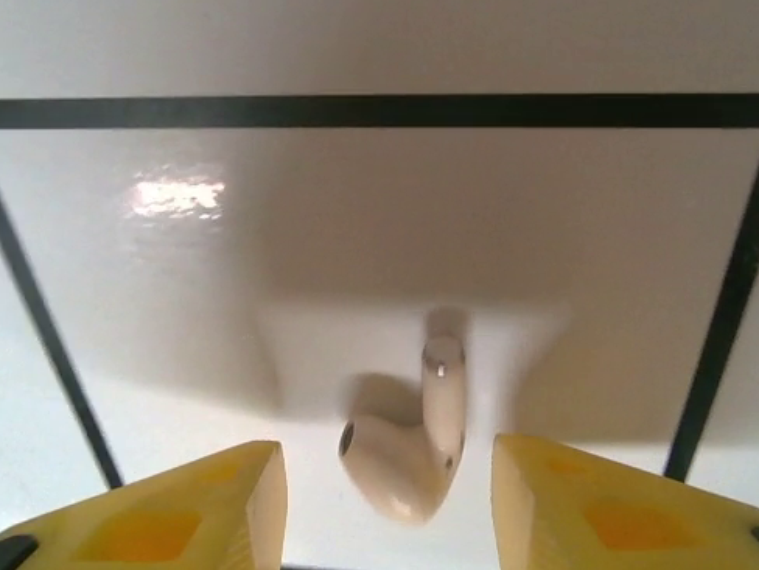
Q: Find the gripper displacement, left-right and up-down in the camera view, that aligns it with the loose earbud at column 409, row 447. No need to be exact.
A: 3 mm right, then 5 mm up
